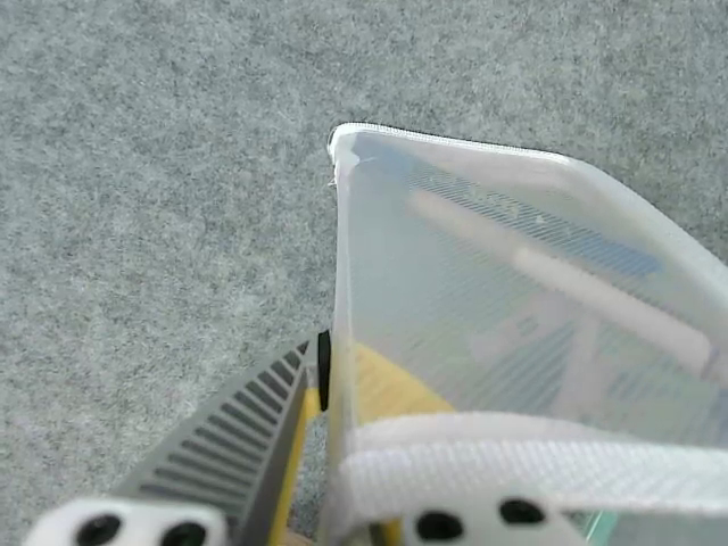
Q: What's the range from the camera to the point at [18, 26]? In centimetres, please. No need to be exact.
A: about 24 cm
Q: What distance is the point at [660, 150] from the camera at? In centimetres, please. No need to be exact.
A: about 28 cm
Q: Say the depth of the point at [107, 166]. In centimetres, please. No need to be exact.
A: about 25 cm
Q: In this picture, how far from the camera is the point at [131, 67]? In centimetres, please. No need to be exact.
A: about 24 cm
